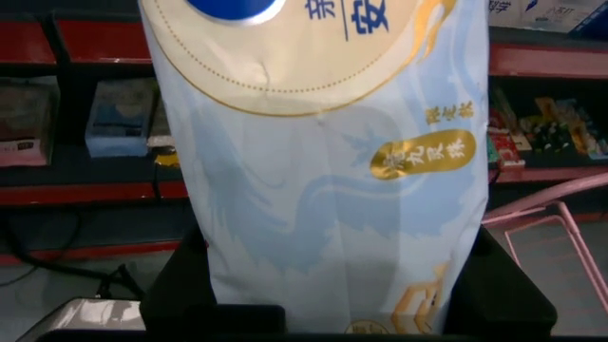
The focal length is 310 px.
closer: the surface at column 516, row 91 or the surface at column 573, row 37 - the surface at column 573, row 37
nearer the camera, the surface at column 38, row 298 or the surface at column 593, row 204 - the surface at column 38, row 298
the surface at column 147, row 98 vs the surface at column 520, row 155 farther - the surface at column 520, row 155
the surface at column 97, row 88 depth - 71 cm
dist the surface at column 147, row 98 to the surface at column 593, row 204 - 165 cm
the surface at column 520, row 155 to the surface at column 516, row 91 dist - 23 cm
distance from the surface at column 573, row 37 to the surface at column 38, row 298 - 147 cm
